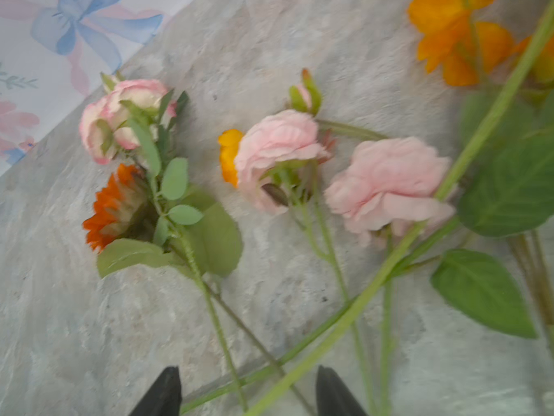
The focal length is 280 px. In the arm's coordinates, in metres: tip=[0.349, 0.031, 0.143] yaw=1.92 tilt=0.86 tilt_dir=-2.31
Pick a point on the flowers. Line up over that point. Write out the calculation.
Flowers: at (386, 182)
Where the gripper would land: (244, 382)
Offset right in the image ≈ 0.052 m
Offset up in the image ≈ 0.090 m
Image right, in the arm's axes = (cos(yaw), sin(yaw)) = (cos(1.92), sin(1.92)) = (-0.342, 0.940)
Image up, in the arm's axes = (-sin(yaw), cos(yaw)) = (-0.940, -0.342)
Move = offset right × image right + offset up × image up = 0.052 × (-0.342, 0.940) + 0.090 × (-0.940, -0.342) = (-0.102, 0.018) m
New position = tip + move = (0.349, 0.031) + (-0.102, 0.018) = (0.247, 0.049) m
Length of the move = √((-0.102)² + 0.018²) = 0.104 m
Lined up to begin with (within 0.02 m)? 0.104 ≥ 0.02, so no
